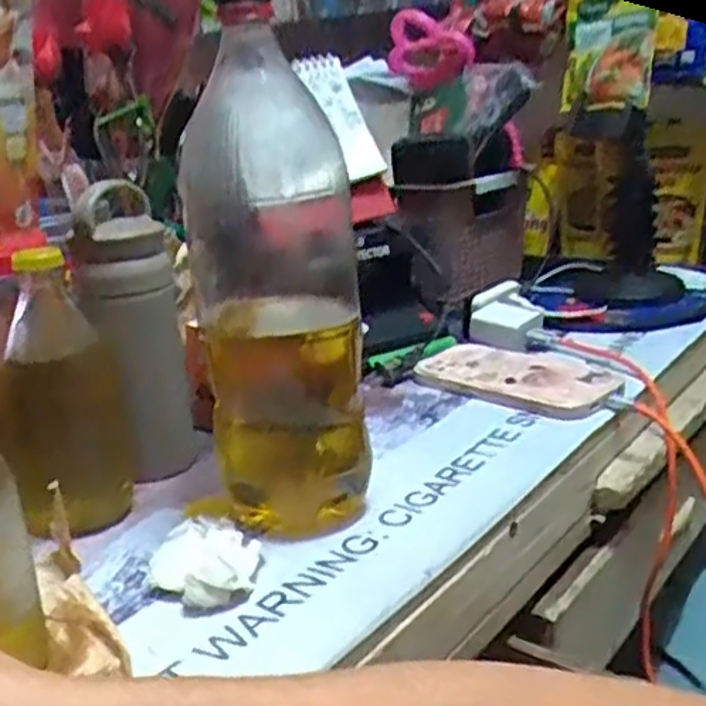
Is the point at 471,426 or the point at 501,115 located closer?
the point at 471,426

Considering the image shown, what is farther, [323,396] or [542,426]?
[542,426]

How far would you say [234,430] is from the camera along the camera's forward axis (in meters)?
0.508

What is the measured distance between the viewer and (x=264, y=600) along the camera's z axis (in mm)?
453

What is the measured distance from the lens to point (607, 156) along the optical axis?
3.499 feet

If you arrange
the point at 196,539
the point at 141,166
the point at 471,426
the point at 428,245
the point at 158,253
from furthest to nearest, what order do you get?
the point at 428,245 > the point at 141,166 > the point at 471,426 > the point at 158,253 > the point at 196,539

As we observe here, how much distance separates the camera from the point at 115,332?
0.578 meters

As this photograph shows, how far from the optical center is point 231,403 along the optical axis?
1.653ft

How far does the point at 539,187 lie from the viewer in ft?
3.360

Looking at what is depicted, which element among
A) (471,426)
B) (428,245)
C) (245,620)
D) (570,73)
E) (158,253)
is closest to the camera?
(245,620)

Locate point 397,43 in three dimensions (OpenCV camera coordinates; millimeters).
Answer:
(56, -388, 1086)

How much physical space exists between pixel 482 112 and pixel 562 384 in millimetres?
421

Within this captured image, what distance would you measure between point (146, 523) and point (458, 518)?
196 millimetres

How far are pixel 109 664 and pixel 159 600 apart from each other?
6.2cm

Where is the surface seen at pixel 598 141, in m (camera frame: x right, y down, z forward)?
(0.294, -0.253, 1.032)

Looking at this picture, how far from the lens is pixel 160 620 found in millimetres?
443

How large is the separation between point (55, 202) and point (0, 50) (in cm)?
15.9

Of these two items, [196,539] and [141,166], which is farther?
[141,166]

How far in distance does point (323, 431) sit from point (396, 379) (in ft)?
0.854

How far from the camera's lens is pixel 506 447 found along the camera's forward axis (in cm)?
60.9

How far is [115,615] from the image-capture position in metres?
0.449

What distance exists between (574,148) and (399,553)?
747 millimetres

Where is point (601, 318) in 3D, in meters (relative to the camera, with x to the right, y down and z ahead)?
(0.247, -0.034, 0.854)
